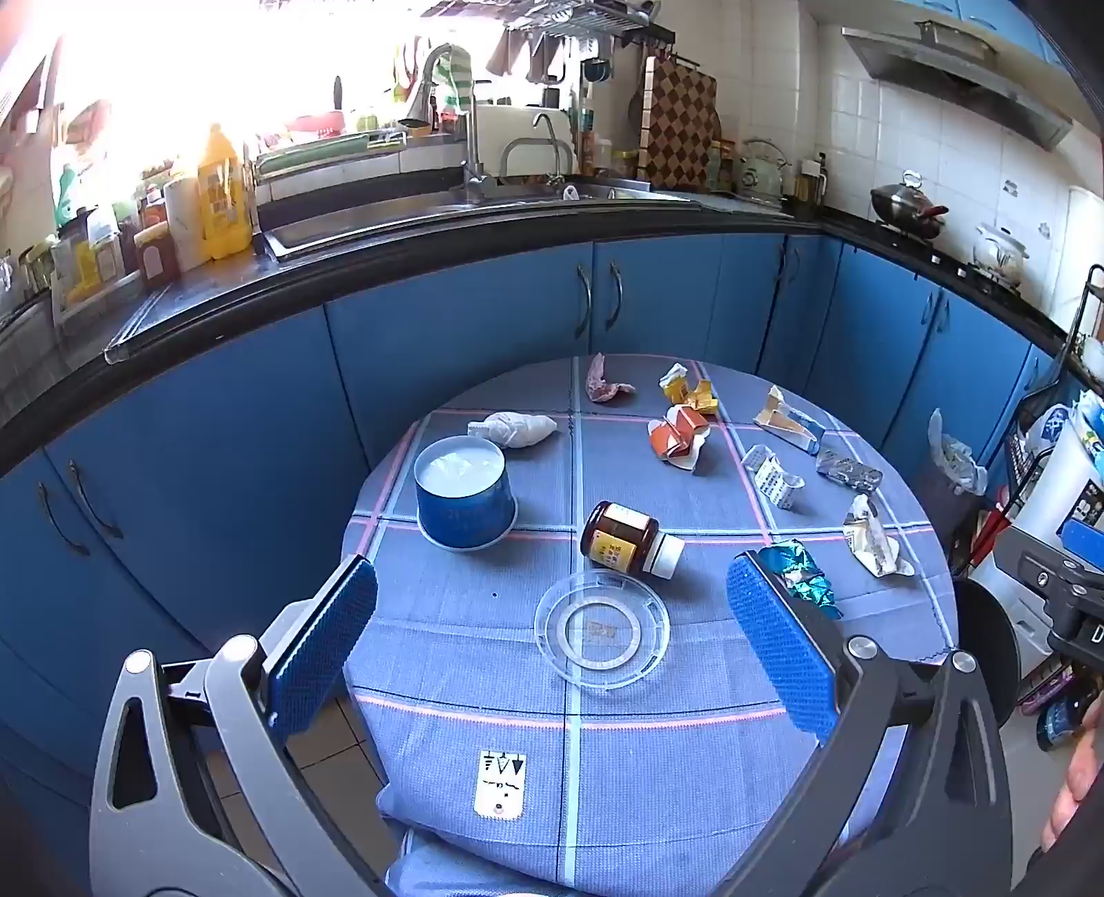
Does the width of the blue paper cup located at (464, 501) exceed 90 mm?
No
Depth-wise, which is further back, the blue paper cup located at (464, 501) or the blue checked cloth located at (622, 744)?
The blue paper cup
